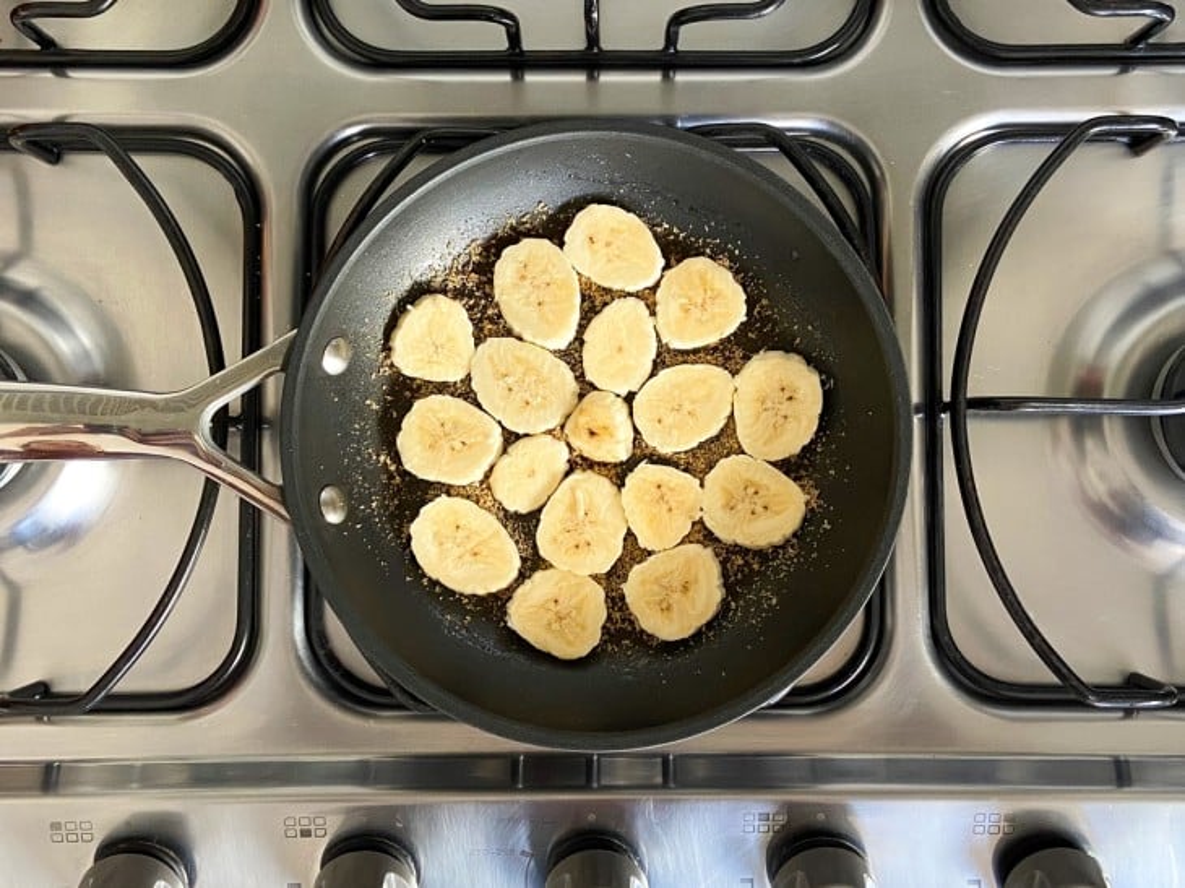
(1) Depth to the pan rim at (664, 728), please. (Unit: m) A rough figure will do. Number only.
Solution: 0.53
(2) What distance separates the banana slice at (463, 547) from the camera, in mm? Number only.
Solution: 588
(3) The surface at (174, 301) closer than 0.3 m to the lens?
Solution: No
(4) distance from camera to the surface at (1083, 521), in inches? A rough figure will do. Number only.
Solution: 23
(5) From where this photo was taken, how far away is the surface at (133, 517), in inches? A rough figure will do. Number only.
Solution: 23
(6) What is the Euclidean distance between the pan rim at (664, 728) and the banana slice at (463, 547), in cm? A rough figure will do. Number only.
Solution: 11
